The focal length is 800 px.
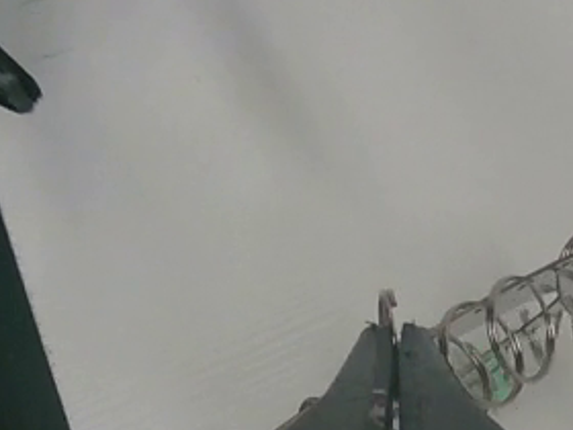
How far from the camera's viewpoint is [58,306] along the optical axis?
1.294 ft

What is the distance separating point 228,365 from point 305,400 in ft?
0.137

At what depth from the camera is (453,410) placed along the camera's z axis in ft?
0.325

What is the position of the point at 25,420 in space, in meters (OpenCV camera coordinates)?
(-0.116, 0.093, 0.374)

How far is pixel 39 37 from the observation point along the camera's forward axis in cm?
46.2

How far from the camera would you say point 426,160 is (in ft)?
1.325

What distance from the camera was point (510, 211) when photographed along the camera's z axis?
38.7 centimetres

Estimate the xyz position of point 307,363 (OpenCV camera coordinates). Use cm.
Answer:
(1.0, 6.8, 36.7)

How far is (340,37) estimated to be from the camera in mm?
442

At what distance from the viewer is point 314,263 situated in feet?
1.271

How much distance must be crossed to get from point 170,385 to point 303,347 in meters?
0.062

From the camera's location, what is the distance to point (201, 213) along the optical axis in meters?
0.406

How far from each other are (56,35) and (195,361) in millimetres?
204

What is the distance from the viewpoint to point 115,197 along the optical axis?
0.415 meters

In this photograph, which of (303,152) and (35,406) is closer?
(35,406)

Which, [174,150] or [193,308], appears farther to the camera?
[174,150]

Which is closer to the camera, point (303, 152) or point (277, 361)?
point (277, 361)

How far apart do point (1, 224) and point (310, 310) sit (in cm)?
16.2

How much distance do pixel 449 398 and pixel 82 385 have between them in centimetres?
30.0

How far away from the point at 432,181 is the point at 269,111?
0.309 feet

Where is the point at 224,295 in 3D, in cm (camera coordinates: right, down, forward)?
(-2.8, 3.9, 38.6)
